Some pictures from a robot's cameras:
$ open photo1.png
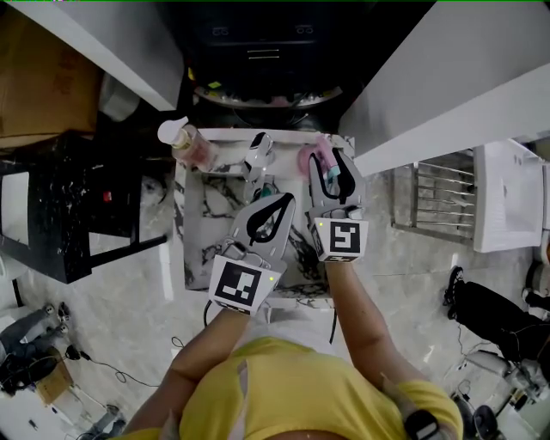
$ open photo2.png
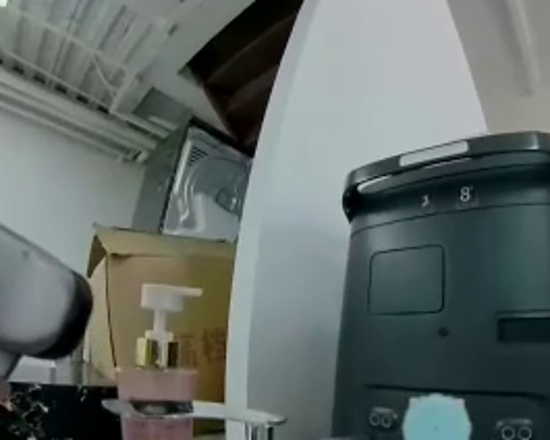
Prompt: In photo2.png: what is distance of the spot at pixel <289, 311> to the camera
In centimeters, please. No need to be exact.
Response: 74

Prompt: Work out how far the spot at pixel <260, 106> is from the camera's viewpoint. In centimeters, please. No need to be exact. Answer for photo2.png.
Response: 231

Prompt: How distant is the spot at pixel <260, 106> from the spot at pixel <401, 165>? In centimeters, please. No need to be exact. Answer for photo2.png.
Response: 193

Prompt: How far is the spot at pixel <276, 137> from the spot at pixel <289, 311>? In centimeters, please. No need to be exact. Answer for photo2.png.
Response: 43

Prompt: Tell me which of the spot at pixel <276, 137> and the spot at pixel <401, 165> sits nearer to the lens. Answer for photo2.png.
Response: spot at pixel <401, 165>

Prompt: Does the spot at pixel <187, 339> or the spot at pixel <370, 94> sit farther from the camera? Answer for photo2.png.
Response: spot at pixel <370, 94>

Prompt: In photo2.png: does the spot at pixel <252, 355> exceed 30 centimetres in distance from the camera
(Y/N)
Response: Y

